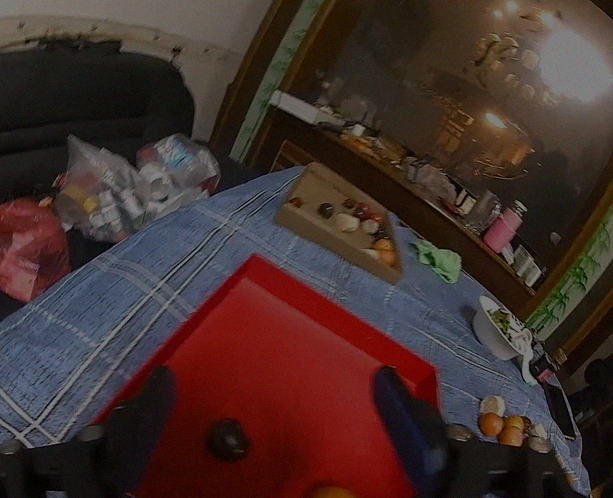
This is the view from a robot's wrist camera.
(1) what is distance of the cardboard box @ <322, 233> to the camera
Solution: 41.7 centimeters.
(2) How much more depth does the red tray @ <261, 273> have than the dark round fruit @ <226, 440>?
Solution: 15.3 centimeters.
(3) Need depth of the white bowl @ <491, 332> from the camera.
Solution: 46.2 centimeters.
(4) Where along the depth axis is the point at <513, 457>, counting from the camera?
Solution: 5.9 centimeters.
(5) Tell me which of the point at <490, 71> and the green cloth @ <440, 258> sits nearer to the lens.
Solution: The green cloth @ <440, 258>.
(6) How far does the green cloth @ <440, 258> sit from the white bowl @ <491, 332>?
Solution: 23.1 centimeters.
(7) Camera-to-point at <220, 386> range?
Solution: 19.8 centimeters.
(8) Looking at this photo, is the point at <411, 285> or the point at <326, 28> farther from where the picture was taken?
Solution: The point at <326, 28>.
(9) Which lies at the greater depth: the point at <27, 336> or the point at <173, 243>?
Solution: The point at <173, 243>.
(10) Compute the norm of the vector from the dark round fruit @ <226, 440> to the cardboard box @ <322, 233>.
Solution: 30.6 centimeters.
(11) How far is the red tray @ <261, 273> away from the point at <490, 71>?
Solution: 115.3 centimeters.
